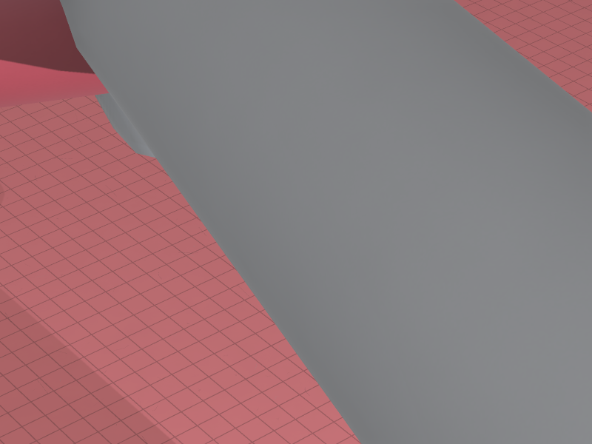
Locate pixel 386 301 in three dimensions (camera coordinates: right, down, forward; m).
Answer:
(0.017, 0.015, 0.337)

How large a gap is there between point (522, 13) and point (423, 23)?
11.030 ft

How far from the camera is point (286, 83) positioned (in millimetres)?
392

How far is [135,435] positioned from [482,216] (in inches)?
91.30

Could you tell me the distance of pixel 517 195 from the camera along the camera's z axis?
331 millimetres

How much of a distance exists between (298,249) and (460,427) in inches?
2.87

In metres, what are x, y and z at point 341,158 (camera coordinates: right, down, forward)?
(0.009, -0.013, 0.365)

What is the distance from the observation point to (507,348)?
307mm

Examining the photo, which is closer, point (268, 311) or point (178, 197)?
point (268, 311)

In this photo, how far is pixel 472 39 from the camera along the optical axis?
39.4 cm

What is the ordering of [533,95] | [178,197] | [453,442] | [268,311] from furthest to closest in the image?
[178,197]
[268,311]
[533,95]
[453,442]

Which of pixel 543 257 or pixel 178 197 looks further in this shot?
pixel 178 197

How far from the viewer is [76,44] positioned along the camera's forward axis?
529 mm

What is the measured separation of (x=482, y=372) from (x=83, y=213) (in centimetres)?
281.8

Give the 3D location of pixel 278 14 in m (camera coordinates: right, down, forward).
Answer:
(-0.004, -0.048, 0.413)

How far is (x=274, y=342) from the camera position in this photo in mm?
2795

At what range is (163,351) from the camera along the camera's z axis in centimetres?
277.8

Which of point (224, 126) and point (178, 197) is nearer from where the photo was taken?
point (224, 126)

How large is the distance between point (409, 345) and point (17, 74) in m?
0.241

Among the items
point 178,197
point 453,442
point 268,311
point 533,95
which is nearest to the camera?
point 453,442

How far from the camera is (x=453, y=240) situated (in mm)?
330

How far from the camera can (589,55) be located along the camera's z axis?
139.94 inches

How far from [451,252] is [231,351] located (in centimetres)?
246.0
